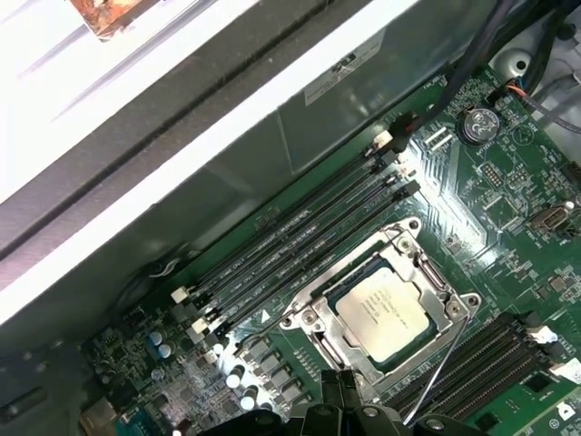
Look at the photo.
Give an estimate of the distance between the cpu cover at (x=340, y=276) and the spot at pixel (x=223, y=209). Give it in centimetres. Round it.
About 8 cm.

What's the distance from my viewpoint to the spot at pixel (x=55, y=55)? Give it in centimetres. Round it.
Roughly 25 cm.

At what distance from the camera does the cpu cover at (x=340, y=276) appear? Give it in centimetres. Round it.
About 21 cm.

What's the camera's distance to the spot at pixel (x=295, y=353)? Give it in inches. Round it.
That's 8 in.

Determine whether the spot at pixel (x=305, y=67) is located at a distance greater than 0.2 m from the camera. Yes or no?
no

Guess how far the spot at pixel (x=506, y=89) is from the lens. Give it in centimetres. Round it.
Its depth is about 20 cm.

